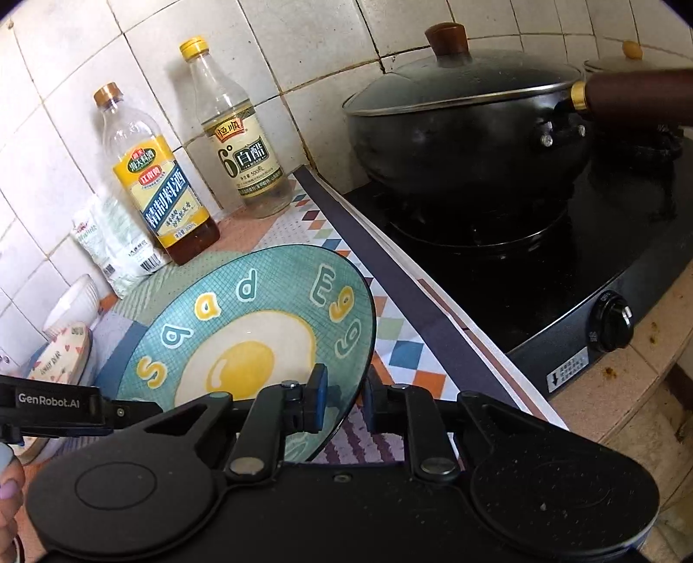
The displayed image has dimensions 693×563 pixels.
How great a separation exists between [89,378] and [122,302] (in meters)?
0.17

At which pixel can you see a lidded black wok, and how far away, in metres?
[468, 126], 0.187 metres

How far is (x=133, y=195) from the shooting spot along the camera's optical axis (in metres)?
0.32

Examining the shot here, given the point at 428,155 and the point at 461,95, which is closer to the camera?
the point at 461,95

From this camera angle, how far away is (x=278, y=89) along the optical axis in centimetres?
36.7

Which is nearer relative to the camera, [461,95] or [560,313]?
[461,95]

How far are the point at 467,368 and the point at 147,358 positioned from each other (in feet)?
0.76

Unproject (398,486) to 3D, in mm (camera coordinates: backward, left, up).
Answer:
(-53, -11, -35)

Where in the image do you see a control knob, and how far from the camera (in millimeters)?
(613, 323), 188 millimeters

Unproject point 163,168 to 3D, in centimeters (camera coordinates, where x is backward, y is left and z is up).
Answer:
(-32.1, 21.2, 15.7)

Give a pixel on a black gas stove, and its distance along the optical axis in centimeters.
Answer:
[563,295], 21.4 centimeters

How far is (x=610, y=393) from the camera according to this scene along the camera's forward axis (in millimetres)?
218

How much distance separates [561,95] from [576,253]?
0.14 meters

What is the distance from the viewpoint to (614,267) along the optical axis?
21.0cm

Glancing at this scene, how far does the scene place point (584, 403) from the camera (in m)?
0.22

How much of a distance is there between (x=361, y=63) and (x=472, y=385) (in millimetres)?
442

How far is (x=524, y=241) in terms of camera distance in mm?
265

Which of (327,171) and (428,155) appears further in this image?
(327,171)

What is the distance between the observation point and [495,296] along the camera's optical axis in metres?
0.24

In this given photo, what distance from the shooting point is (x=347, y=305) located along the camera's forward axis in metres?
0.19
